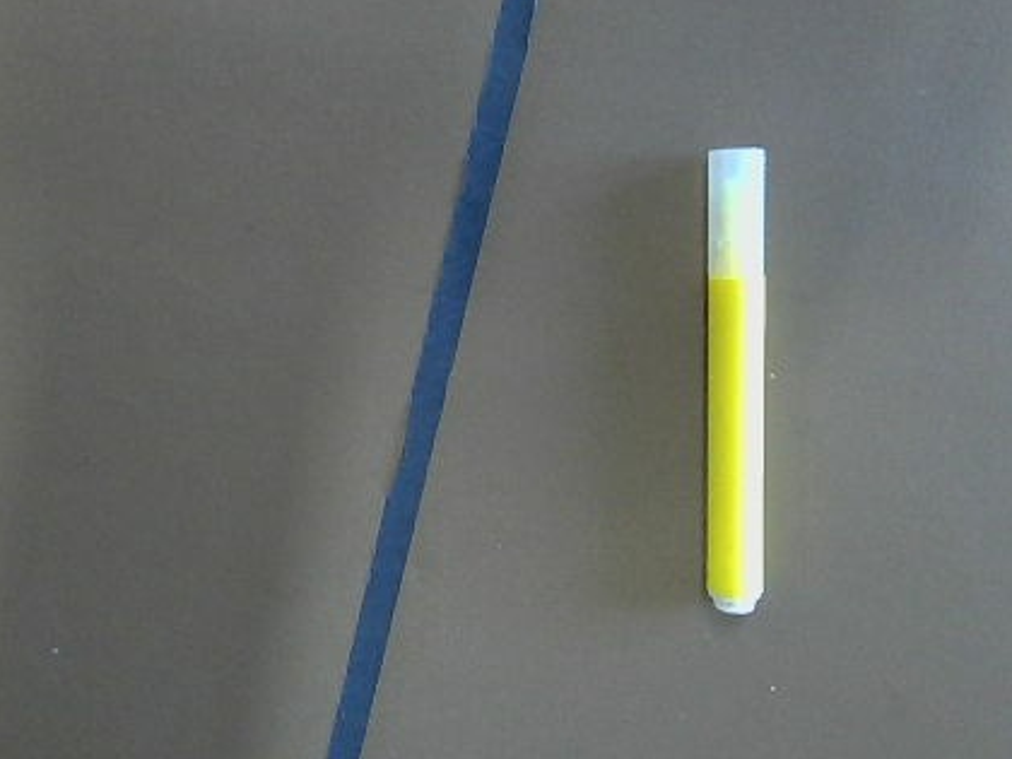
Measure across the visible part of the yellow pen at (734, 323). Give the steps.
Real size ≈ 13.3 cm
Opposite edges: (734, 150), (734, 613)
Size in pixels = 613 - 150 = 463 px
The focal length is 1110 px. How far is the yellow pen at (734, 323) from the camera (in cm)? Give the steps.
Depth = focal length * real size / size in pixels = 1110 * 13.3 / 463 = 31.9 cm
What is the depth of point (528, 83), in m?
0.316
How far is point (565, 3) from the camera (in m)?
0.313
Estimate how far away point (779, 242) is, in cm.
32.0
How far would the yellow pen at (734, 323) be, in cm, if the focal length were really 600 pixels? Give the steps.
Depth = focal length * real size / size in pixels = 600 * 13.3 / 463 = 17.2 cm
